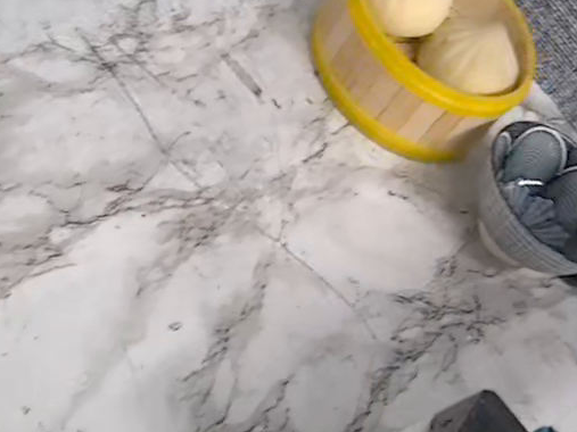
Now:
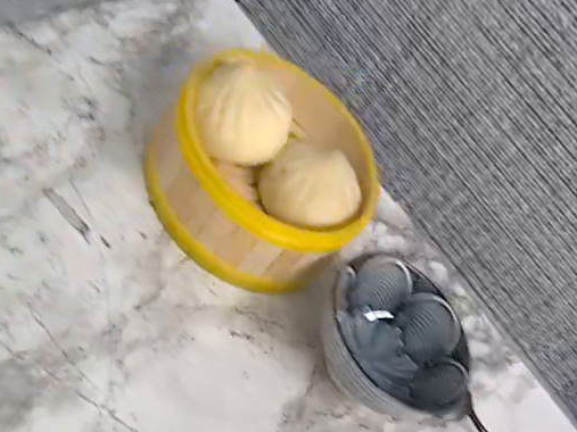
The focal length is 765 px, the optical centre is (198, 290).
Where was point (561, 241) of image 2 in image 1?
out of view
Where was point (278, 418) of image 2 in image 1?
[433, 270]
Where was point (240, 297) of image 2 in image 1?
[397, 162]
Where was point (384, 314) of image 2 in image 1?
[537, 183]
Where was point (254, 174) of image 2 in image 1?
[414, 47]
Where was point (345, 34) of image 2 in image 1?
out of view
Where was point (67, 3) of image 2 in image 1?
out of view
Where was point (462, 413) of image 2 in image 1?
out of view
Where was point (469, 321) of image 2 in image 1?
out of view
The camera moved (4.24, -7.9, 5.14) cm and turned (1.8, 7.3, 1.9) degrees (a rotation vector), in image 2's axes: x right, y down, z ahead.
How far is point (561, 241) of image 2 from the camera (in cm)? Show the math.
In image 1: out of view, so can't triangulate
Estimated depth ≈ 66.2 cm
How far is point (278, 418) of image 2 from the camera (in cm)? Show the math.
In image 1: (433, 270)
Lens distortion: small, but non-square pixels can throw off triangulation
Estimated depth ≈ 50.1 cm
